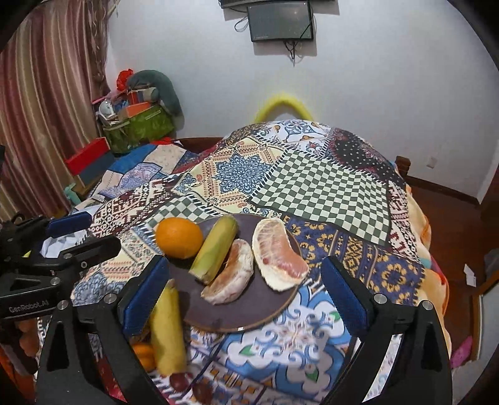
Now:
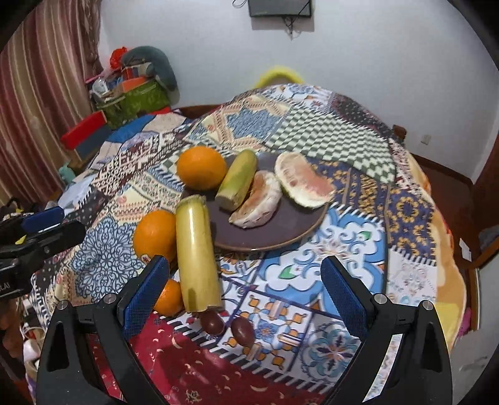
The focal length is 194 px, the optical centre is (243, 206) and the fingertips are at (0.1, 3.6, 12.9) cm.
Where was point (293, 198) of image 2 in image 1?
[264, 277]
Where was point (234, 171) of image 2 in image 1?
[207, 246]
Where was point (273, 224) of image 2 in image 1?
[241, 302]
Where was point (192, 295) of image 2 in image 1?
[163, 358]
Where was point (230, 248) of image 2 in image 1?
[196, 325]
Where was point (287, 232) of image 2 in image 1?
[252, 314]
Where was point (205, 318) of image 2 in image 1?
[172, 378]
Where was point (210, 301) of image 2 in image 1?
[176, 366]
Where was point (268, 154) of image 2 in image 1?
[252, 215]
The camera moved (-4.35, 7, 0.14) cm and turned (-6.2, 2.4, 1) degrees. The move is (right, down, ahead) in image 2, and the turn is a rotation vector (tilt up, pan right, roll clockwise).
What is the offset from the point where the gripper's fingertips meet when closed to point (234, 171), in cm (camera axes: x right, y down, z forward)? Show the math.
Same point in image 1: (207, 246)
Lens distortion: small
Corrected for the turn = (207, 246) rotated by (6.2, -2.4, -1) degrees = (200, 225)
Shift in y = 225 - 171 = 54 px
Pixels from centre = 225 - 206 = 19 px
Depth = (focal length · move down - pixels from centre · move ahead) / shift = (194 · 7 - 19 · 0.14) / 54 = (1358 - 2.66) / 54 = 1355.34 / 54 = 25.1 cm
Right of the camera ≈ -1.3 cm
Down from the camera ≈ -4.7 cm
From the fingertips = (right, down, depth) - fingertips = (-1.3, -4.7, 25.1) - (0.1, 3.6, 12.9) = (-1.4, -8.3, 12.2) cm
Is that point where the fingertips would close? no
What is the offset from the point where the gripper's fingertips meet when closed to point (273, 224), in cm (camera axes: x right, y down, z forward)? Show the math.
Same point in image 1: (241, 302)
Lens distortion: too large to triangulate
Estimated depth ≈ 21.9 cm
Right of the camera = (x - centre x) · depth / focal length = (273 - 243) · 21.9 / 194 = 3.4 cm
Down from the camera = (y - centre y) · depth / focal length = (224 - 206) · 21.9 / 194 = 2.0 cm
From the fingertips = (right, down, depth) - fingertips = (3.4, 2.0, 21.9) - (0.1, 3.6, 12.9) = (3.3, -1.6, 9.0) cm
Is that point where the fingertips would close? no
